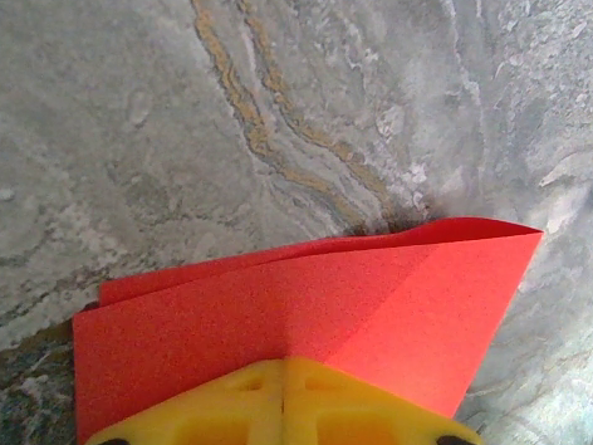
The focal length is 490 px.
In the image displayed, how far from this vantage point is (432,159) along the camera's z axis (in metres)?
0.098

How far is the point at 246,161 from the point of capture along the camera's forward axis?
70 mm

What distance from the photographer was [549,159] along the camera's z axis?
13.3cm

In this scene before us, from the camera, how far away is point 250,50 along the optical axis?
0.063 metres

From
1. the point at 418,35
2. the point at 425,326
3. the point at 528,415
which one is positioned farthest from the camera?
the point at 528,415

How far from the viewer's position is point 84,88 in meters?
0.052

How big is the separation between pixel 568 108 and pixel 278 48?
0.314ft

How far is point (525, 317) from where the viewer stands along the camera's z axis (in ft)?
0.557

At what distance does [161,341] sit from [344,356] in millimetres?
41

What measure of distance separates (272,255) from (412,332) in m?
0.044

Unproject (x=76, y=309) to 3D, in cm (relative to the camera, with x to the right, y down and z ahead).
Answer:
(-2.8, 1.1, 6.2)

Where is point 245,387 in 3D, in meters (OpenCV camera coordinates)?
(-0.008, 0.027, 0.080)

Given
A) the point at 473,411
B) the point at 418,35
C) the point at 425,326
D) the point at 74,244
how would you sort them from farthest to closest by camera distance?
1. the point at 473,411
2. the point at 425,326
3. the point at 418,35
4. the point at 74,244

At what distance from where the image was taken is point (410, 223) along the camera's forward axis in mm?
103

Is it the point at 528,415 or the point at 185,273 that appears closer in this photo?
the point at 185,273

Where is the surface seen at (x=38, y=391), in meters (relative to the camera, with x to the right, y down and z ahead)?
(-0.034, 0.022, 0.063)

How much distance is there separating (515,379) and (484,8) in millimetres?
147

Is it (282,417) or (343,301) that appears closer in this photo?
(282,417)

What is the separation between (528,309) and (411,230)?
92 millimetres

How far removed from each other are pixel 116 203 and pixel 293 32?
33 mm

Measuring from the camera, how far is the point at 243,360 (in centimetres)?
8.3

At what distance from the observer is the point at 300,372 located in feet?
0.275
